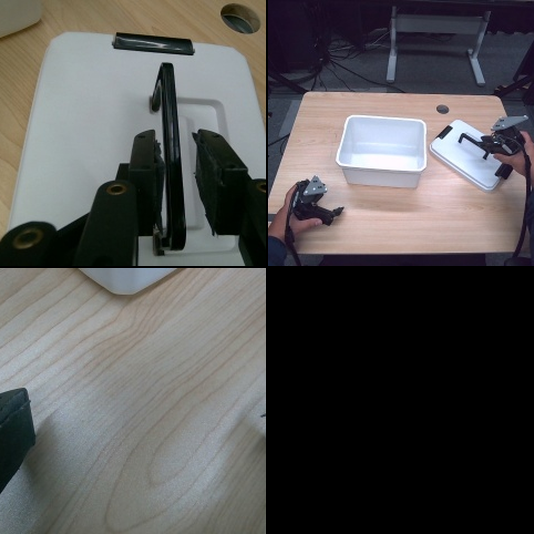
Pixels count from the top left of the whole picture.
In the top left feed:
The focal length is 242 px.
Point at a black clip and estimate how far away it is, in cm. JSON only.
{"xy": [153, 43], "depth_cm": 20.3}
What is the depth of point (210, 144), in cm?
9.0
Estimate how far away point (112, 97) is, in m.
0.18
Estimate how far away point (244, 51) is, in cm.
25.9
